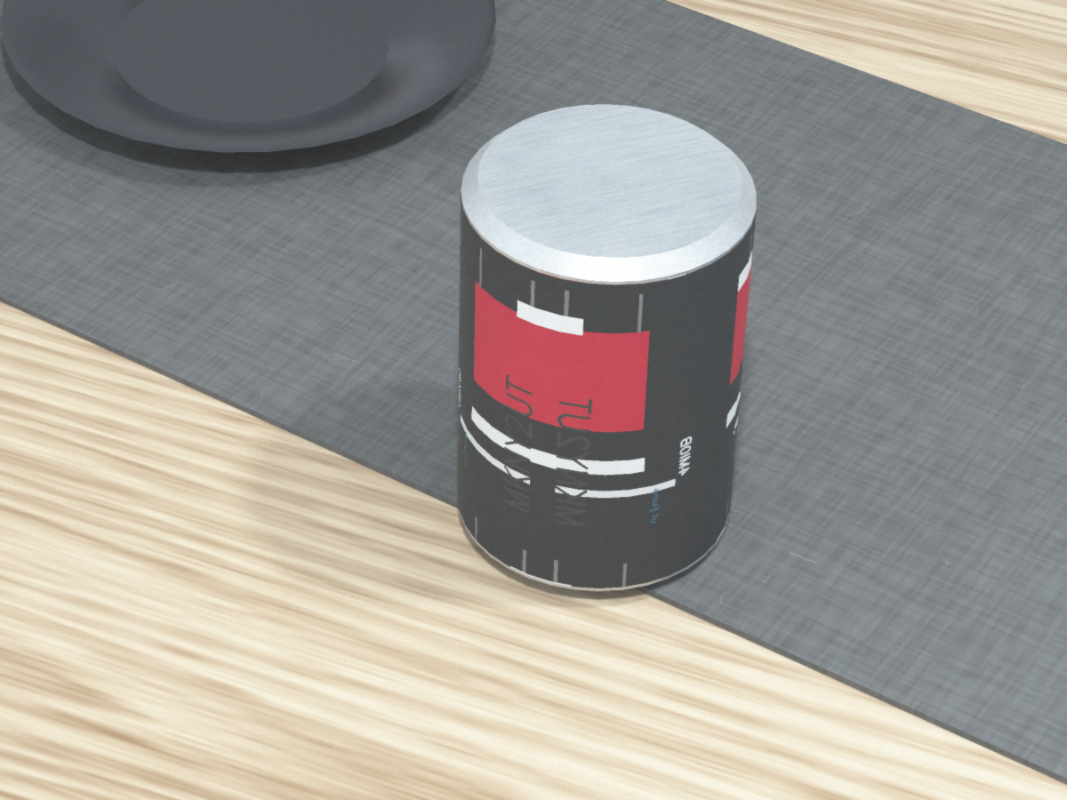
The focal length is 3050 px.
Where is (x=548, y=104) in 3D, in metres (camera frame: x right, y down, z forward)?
(0.005, -0.095, 0.980)

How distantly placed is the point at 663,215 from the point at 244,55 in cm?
28.1

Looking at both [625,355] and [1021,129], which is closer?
[625,355]

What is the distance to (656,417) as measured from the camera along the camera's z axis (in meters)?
0.764

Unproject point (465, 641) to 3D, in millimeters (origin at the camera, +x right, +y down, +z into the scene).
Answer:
(-18, 63, 792)

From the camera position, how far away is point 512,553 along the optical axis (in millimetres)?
800

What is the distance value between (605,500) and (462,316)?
5.9 centimetres

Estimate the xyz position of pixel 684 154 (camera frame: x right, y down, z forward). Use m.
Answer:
(0.038, -0.062, 0.769)

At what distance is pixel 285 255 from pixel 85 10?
0.459 feet

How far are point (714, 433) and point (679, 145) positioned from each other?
7.4 centimetres

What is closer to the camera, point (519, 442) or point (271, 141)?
point (519, 442)

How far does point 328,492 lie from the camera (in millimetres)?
836

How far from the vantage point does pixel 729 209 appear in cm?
75.1

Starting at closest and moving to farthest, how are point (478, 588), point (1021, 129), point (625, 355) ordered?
point (625, 355), point (478, 588), point (1021, 129)

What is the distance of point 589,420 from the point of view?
76.2 centimetres

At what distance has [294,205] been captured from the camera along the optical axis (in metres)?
0.934

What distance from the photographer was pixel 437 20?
3.269ft

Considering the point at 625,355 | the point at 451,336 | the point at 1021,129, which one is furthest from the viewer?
the point at 1021,129

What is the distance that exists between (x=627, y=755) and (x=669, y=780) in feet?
0.044

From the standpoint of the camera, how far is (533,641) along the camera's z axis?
79.2cm

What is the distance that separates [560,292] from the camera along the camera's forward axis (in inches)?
29.07
